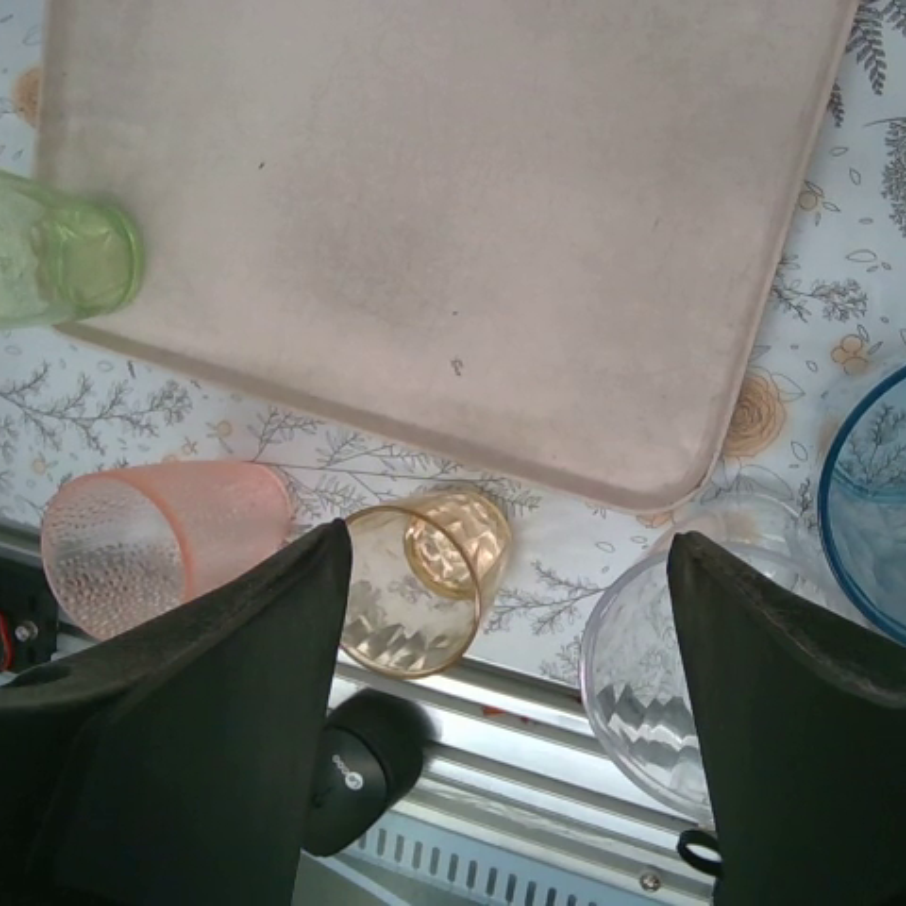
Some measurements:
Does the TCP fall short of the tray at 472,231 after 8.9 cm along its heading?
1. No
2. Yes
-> 2
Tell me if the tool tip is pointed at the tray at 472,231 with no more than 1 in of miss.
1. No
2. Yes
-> 1
